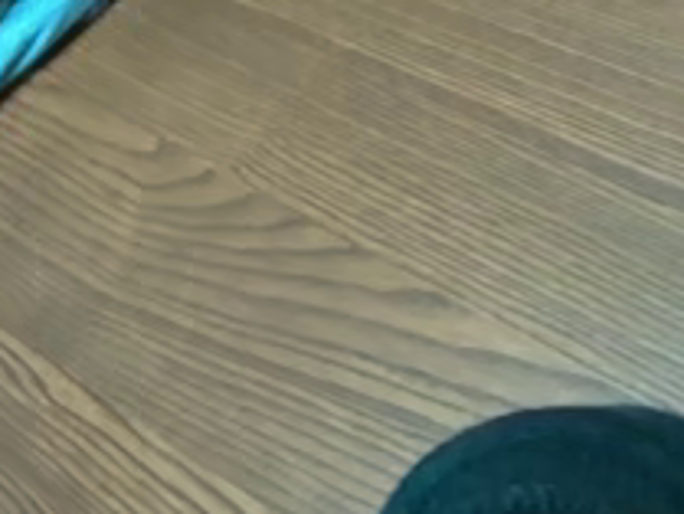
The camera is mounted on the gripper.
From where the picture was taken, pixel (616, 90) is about 48.6 cm away.
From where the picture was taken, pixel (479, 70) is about 51.6 cm away.
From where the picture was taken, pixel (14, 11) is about 58.5 cm away.
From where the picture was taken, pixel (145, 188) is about 55.5 cm away.
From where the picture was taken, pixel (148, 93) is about 58.0 cm away.
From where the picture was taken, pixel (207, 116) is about 56.1 cm away.
